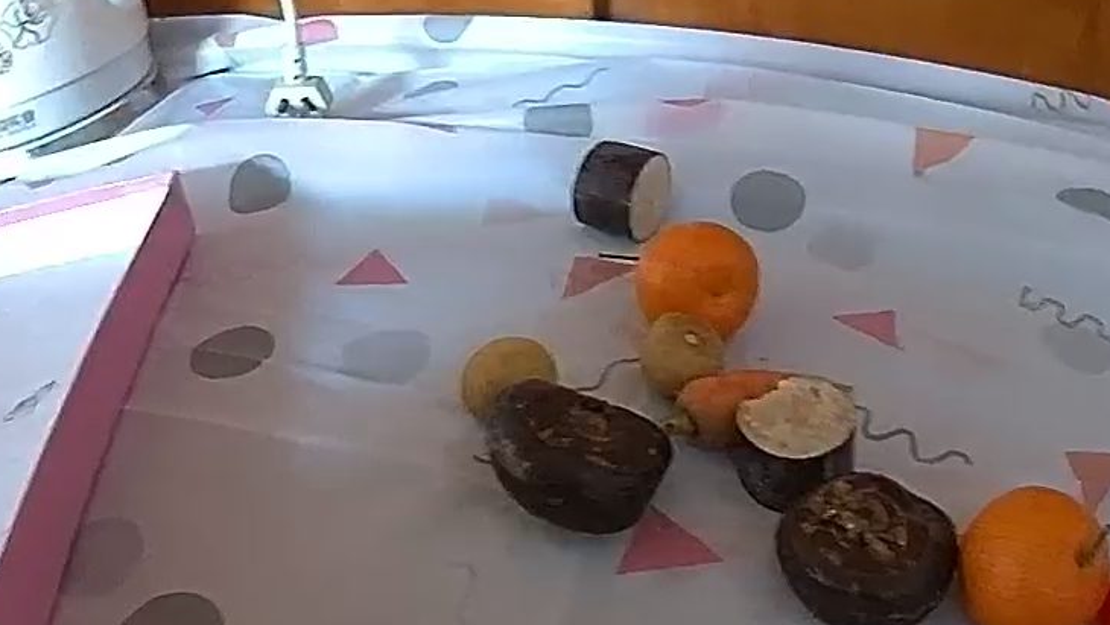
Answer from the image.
Would nudging the camera leftward bring the stem near (x=1094, y=546) closer to the middle of the view? no
If this photo were printed on clear film and viewed from the front, would the dark brown lumpy fruit near (x=580, y=456) be on the right or left of the stem near (x=1094, y=546)? left
